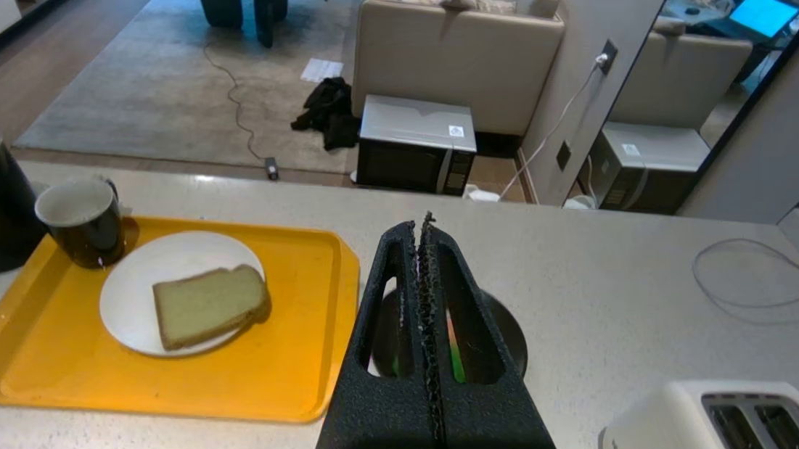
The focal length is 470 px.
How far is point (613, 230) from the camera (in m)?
0.78
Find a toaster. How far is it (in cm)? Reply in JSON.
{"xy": [718, 447], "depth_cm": 38.0}
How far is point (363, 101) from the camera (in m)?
2.23
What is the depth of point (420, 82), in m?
2.15
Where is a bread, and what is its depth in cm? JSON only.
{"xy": [209, 303], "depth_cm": 58.4}
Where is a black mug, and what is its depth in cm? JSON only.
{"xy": [76, 207], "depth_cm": 61.1}
